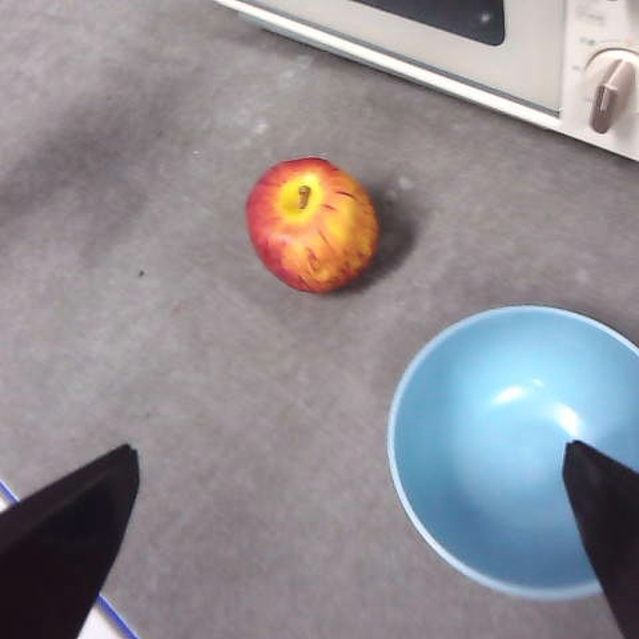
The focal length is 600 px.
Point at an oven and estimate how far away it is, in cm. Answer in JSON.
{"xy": [541, 53], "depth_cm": 30.8}
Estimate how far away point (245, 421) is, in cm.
34.7
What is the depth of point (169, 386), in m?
0.37
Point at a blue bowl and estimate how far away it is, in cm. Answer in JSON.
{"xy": [538, 445], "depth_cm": 29.9}
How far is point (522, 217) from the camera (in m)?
0.36
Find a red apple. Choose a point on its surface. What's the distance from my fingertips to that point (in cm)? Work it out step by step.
Where the fingertips would meet: pixel (356, 461), depth ≈ 12.3 cm
Red apple: pixel (313, 222), depth ≈ 31.9 cm
Ahead = object depth − fingertip depth = 31.9 − 12.3 = 19.6 cm
Right of the fingertips ≈ -2.1 cm
Down from the fingertips ≈ -8.0 cm
Total distance = √(ahead² + right² + down²) = √(19.6² + (-2.1)² + (-8.0)²) = 21.3 cm
